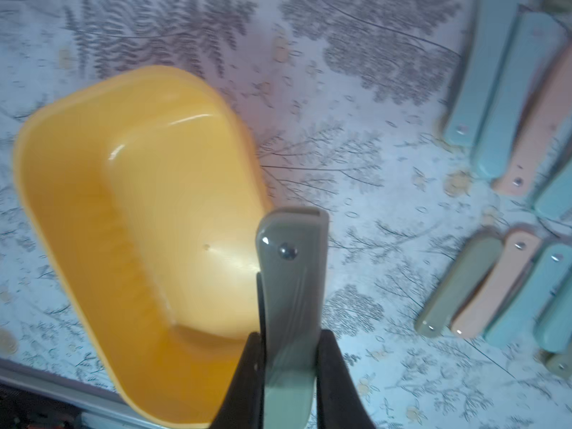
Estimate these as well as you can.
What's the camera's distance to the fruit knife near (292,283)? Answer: 3 in.
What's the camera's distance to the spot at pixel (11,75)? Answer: 8 in.
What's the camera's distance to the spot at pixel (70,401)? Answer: 12 in.
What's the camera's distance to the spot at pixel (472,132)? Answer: 7 in.
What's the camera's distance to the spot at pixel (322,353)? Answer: 3 in.
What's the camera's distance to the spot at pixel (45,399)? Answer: 12 in.
